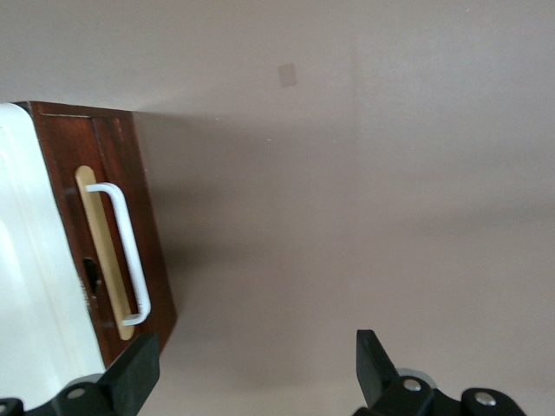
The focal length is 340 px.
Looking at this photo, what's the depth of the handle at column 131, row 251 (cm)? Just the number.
41.5
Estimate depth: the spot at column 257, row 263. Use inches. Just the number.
21.8
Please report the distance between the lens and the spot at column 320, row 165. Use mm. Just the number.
512
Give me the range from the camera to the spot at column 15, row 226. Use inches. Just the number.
10.4
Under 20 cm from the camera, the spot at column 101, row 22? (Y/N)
N
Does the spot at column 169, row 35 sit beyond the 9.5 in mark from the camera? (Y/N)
Y
